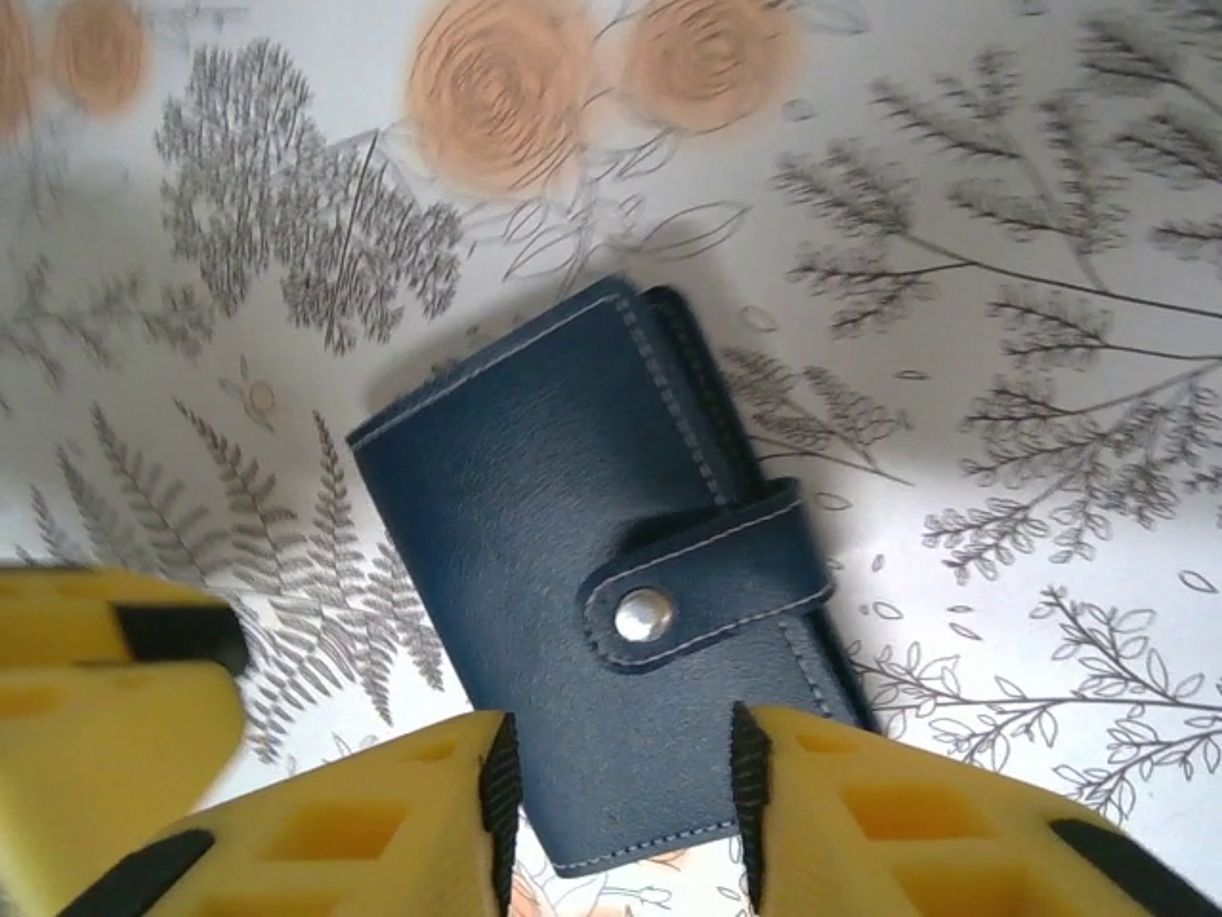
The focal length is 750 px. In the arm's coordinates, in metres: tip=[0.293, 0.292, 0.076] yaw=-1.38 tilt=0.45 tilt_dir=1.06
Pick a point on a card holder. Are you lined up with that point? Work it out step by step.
Card holder: pixel (575, 554)
Where the gripper would land: (699, 630)
Error right in the image ≈ -0.025 m
Error up in the image ≈ 0.011 m
Image right, in the arm's axes = (cos(yaw), sin(yaw)) = (cos(-1.38), sin(-1.38)) = (0.190, -0.982)
Image up, in the arm's axes = (-sin(yaw), cos(yaw)) = (0.982, 0.190)
Move = error right × image right + error up × image up = -0.025 × (0.190, -0.982) + 0.011 × (0.982, 0.190) = (0.006, 0.027) m
Target = tip + move = (0.293, 0.292) + (0.006, 0.027) = (0.299, 0.319) m
Distance to move = √(0.006² + 0.027²) = 0.028 m
Lined up (within 0.02 m)? 0.028 ≥ 0.02, so no
